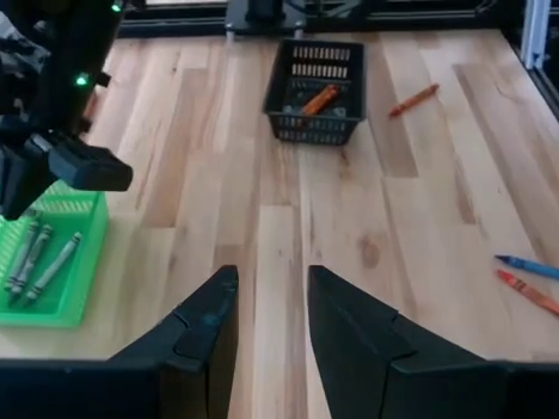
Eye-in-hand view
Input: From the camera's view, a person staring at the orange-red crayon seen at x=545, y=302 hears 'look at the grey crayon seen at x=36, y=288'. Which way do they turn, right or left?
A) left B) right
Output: A
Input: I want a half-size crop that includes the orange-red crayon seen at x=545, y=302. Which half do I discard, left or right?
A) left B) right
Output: A
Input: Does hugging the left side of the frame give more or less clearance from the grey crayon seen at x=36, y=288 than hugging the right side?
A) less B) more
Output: A
